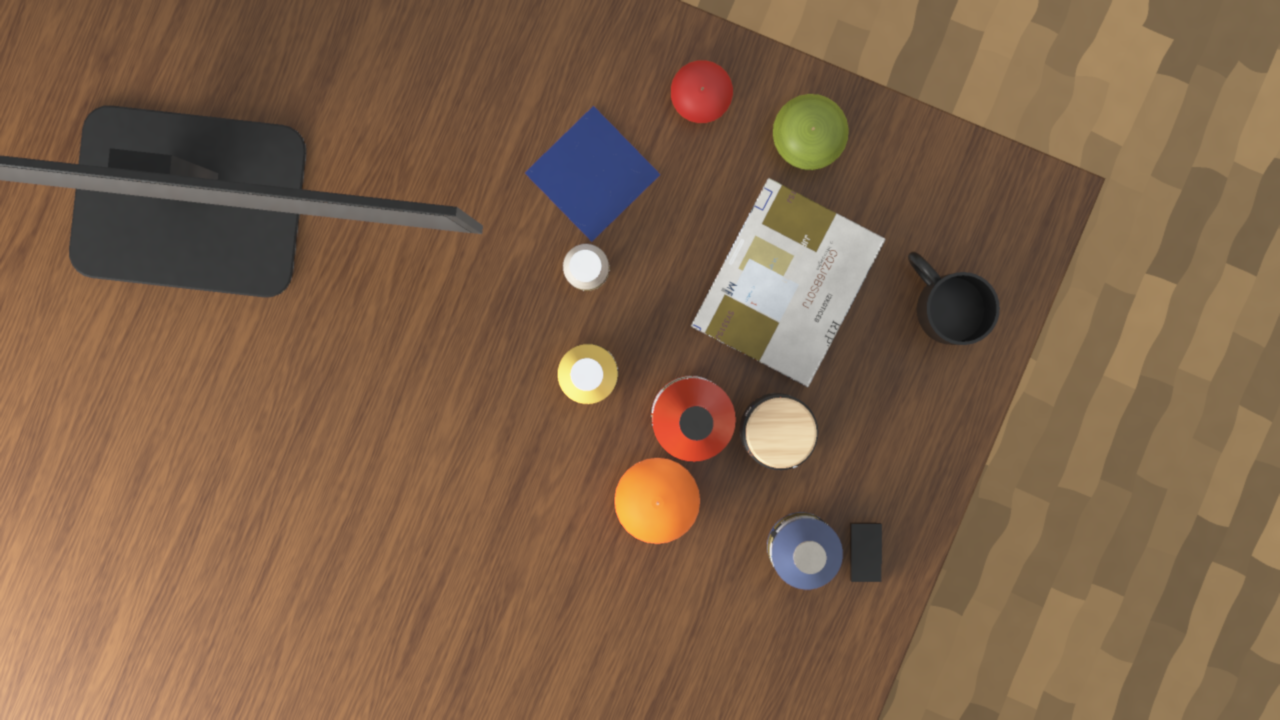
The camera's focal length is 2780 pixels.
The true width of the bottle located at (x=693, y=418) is 7 centimetres.
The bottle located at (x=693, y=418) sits 243 centimetres from the camera.
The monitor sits 272 centimetres from the camera.
